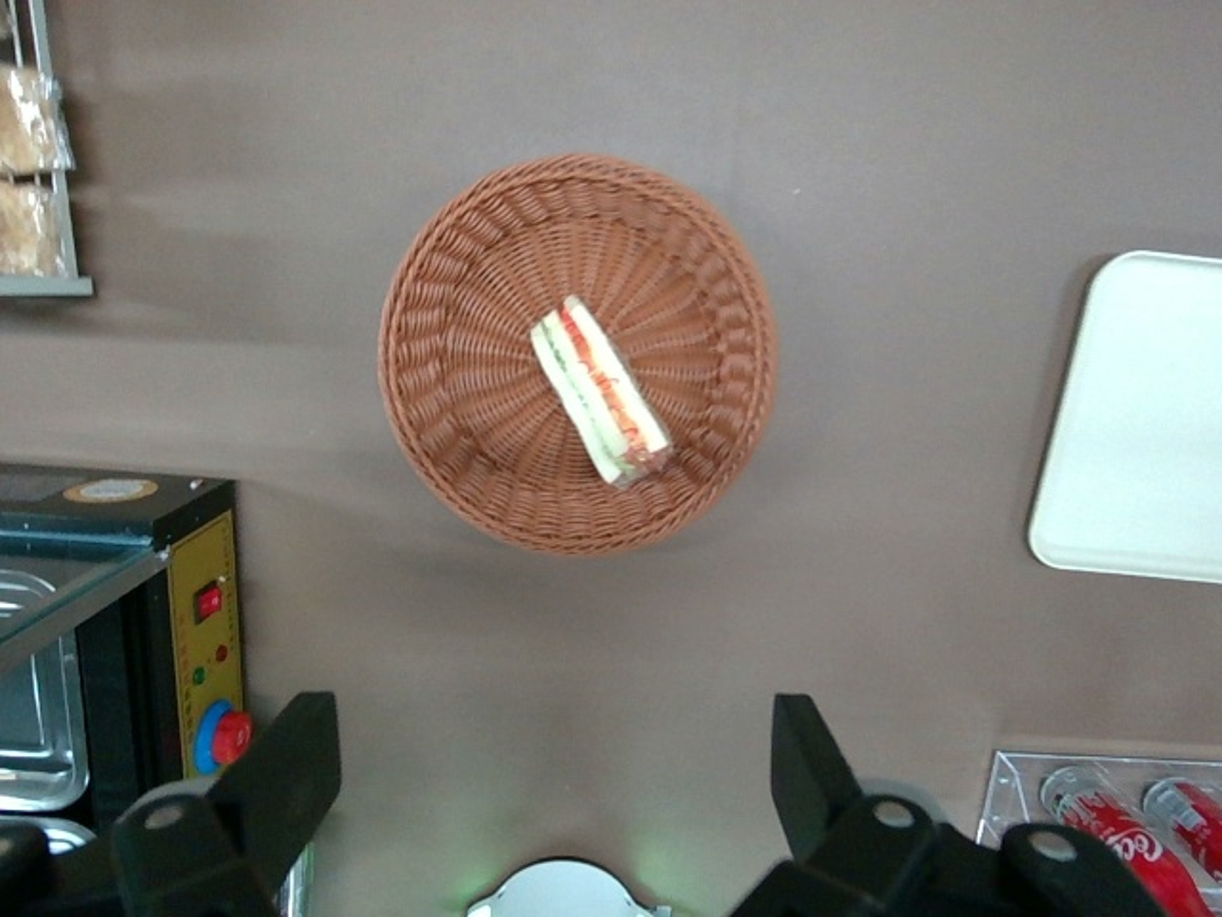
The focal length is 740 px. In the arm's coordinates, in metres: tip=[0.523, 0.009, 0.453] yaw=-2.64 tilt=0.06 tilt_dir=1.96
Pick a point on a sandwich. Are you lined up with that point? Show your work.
Sandwich: pixel (596, 392)
Going straight down, the gripper lands at: (598, 431)
Offset right in the picture ~ -0.001 m
Offset up in the picture ~ 0.025 m
Picture right, in the arm's axes = (cos(yaw), sin(yaw)) = (cos(-2.64), sin(-2.64)) = (-0.877, -0.481)
Picture up, in the arm's axes = (-sin(yaw), cos(yaw)) = (0.481, -0.877)
Move = offset right * picture right + offset up * picture up = -0.001 * (-0.877, -0.481) + 0.025 * (0.481, -0.877) = (0.013, -0.021) m
Goal = tip + move = (0.523, 0.009) + (0.013, -0.021) = (0.536, -0.012) m
Length of the move = sqrt(0.013**2 + (-0.021)**2) = 0.025 m
Lined up (within 0.02 m)? 0.025 >= 0.02, so no
